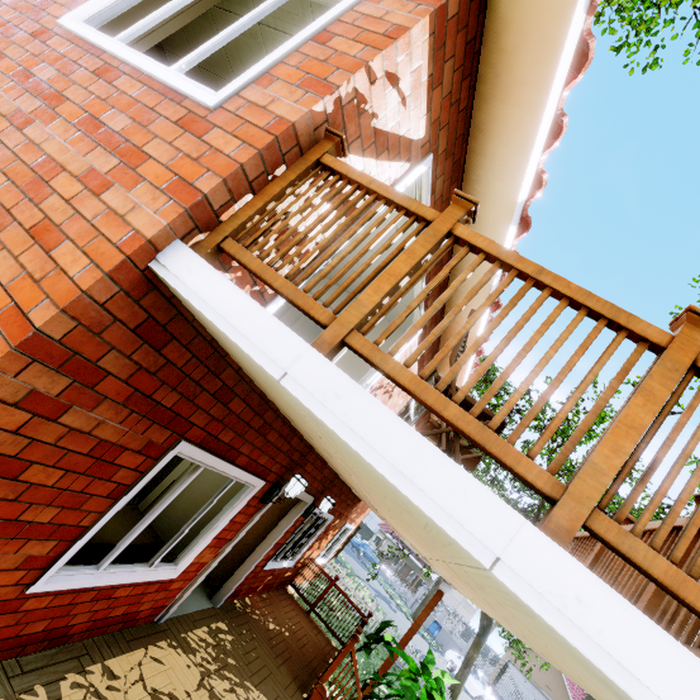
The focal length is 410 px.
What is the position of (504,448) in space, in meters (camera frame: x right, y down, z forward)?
(0.56, 0.36, 1.47)

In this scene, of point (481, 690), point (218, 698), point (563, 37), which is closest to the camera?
point (563, 37)

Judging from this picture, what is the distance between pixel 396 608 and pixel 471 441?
36.2 m

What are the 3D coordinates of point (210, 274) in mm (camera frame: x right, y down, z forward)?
(-671, -362, 1950)

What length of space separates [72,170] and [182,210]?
85 centimetres

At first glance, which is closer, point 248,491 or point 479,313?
point 479,313

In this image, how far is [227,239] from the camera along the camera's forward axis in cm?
213

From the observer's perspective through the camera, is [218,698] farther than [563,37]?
Yes

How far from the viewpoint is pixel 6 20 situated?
3.34m

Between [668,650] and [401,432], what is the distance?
37.2 inches

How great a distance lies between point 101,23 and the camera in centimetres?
327

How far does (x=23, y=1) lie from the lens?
346cm

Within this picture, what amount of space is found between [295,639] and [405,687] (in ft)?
7.21

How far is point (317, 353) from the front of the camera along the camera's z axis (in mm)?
1676

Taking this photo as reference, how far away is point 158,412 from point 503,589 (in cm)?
231

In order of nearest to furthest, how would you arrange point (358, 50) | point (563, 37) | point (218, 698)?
point (358, 50) → point (563, 37) → point (218, 698)

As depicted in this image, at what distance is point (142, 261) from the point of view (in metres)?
2.01

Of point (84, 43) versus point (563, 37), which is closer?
point (563, 37)

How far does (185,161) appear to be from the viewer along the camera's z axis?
7.23 feet

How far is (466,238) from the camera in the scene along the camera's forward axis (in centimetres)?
192

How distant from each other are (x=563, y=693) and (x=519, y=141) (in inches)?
1571

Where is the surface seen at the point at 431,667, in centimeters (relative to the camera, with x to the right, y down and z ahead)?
(162, 639, 801)

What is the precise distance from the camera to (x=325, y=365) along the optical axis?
165 centimetres
